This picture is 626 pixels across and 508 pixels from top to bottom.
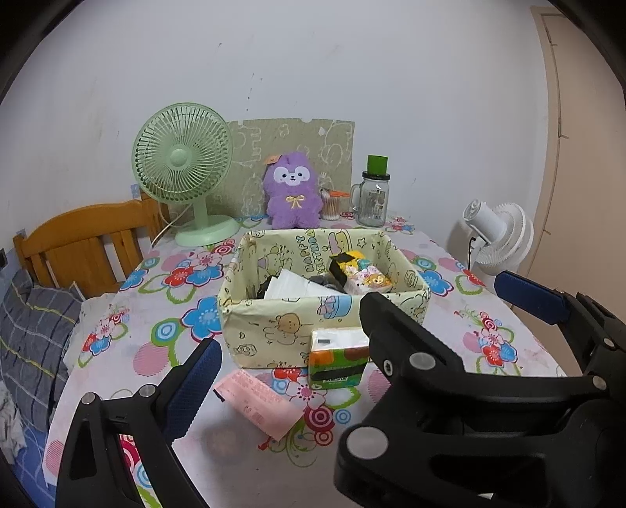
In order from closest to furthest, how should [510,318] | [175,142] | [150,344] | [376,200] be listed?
[150,344] < [510,318] < [175,142] < [376,200]

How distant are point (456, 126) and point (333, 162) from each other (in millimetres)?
483

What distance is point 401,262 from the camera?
0.857ft

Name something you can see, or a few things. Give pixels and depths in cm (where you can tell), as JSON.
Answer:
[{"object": "headboard", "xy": [86, 242]}, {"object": "toy", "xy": [294, 192], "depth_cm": 55.1}, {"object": "jar", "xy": [373, 203], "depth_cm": 57.6}, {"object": "box", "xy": [273, 328], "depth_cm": 20.2}, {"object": "tissue pack", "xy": [338, 361], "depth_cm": 19.1}]

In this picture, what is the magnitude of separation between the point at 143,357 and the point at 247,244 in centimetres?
20.6

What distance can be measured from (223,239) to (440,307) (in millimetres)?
473

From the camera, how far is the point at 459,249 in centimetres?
89.1

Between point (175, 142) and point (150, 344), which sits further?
point (175, 142)

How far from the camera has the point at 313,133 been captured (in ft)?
1.935

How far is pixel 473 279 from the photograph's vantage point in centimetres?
40.4

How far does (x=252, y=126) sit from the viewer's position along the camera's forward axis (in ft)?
1.799

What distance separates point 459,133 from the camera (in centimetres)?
63.3

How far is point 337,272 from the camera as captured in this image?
286mm

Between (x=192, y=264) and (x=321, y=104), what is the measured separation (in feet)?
1.741

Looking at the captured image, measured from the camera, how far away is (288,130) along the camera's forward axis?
1.880 ft

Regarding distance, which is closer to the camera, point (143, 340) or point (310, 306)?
point (310, 306)

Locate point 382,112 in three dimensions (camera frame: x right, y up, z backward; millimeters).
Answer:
(197, 475, -579)

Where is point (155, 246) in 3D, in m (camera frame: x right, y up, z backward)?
(-0.404, 0.068, -0.510)
